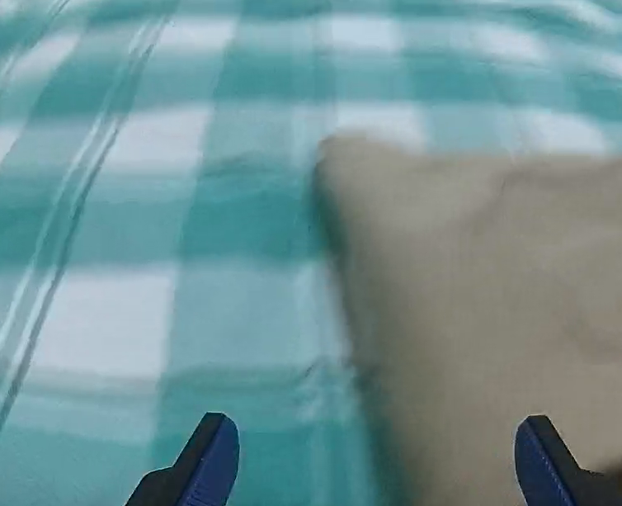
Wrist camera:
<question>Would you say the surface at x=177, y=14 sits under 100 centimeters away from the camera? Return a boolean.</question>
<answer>true</answer>
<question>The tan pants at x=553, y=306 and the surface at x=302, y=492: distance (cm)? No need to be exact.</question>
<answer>around 15 centimeters</answer>
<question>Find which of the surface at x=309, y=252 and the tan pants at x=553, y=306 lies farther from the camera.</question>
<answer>the surface at x=309, y=252</answer>
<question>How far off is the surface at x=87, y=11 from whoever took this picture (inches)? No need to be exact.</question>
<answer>around 21 inches</answer>
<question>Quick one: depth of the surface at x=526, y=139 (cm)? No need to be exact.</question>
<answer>around 39 centimeters</answer>
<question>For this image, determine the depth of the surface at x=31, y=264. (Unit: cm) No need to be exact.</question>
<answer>around 29 centimeters</answer>
